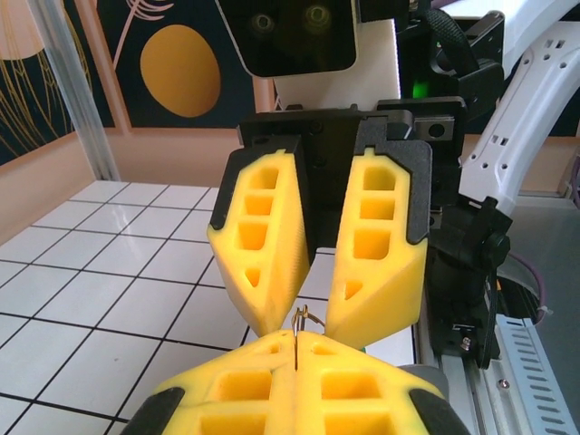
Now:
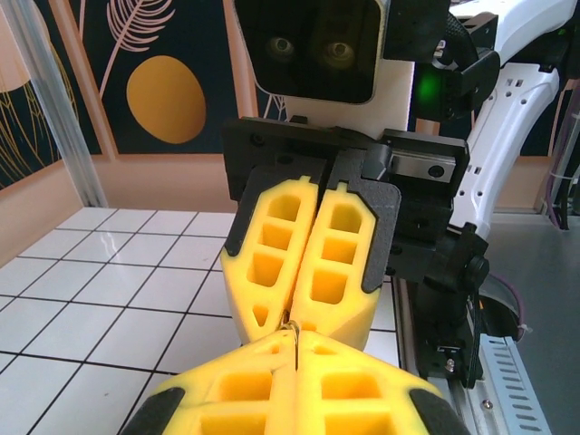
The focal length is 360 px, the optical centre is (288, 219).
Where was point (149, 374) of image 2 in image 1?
[158, 342]
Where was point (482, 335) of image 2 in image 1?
[499, 316]
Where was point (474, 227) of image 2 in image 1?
[495, 201]
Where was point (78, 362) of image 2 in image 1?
[89, 327]
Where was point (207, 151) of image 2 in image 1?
[221, 126]
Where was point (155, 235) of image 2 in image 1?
[167, 208]
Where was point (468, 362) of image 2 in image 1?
[483, 341]
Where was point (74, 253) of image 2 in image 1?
[86, 224]
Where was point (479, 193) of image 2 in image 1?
[504, 166]
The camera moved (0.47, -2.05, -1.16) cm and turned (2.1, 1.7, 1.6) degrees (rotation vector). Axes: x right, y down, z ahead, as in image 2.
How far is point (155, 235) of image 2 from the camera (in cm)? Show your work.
Match in image 1: (167, 208)
Lens distortion: small
With the camera's turn undone = (167, 208) rotated by (-2.1, -1.7, -1.6) degrees = (155, 225)
Shift in y = 225 - 235 = -10 px
Pixels from centre = 225 - 219 = 6 px
Depth = (focal length * move down - pixels from centre * move ahead) / shift = (360 * (-2.05) - 6 * (-1.16)) / (-10) = (-738 - (-6.96)) / (-10) = -731.04 / (-10) = 73.1 cm
